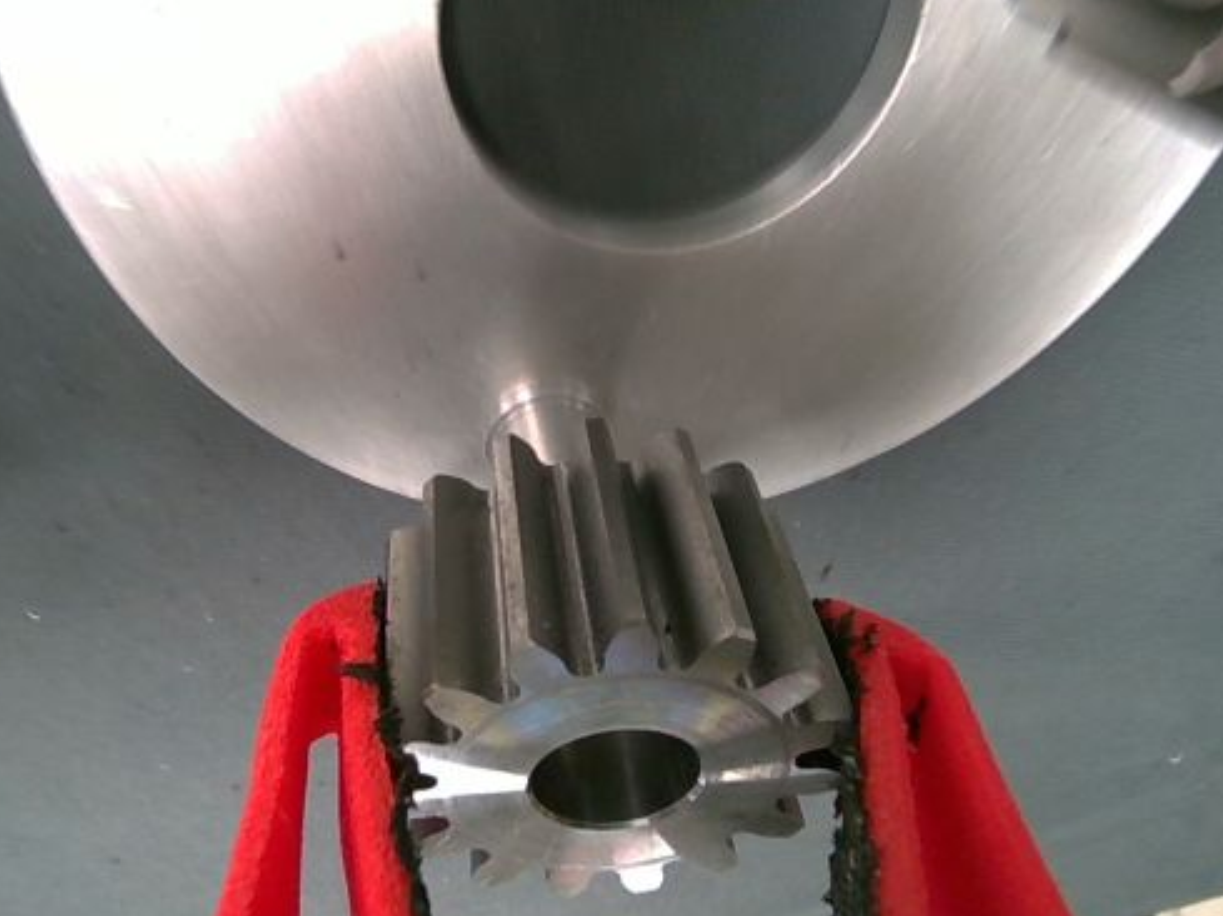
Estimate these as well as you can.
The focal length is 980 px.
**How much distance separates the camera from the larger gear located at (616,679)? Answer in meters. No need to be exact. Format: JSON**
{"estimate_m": 0.08}

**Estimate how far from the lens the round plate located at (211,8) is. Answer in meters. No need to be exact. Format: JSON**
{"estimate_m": 0.09}

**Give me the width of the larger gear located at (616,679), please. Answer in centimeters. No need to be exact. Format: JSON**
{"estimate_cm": 4}

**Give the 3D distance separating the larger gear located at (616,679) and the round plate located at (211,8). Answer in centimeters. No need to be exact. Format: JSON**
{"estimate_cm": 7}

